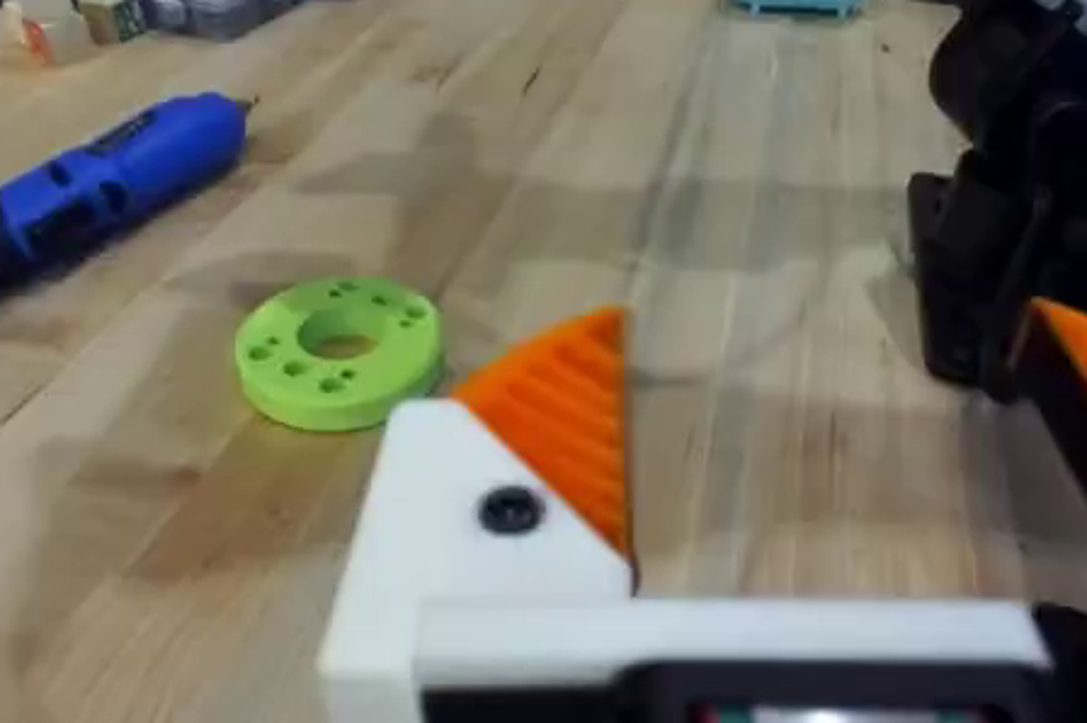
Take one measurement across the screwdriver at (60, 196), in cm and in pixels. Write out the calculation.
Real size ≈ 4.6 cm
Opposite edges: (44, 165), (90, 250)
Size in the image = √((90 − 44)² + (250 − 165)²) = 97 px
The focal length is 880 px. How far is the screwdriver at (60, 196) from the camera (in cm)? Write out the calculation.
Distance = focal length × real size / size in the image = 880 × 4.6 / 97 = 41.7 cm
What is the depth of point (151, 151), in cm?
46.3
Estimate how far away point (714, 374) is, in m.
0.418
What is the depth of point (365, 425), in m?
0.367
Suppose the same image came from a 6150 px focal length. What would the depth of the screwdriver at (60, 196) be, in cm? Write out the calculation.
Distance = focal length × real size / size in the image = 6150 × 4.6 / 97 = 291.6 cm
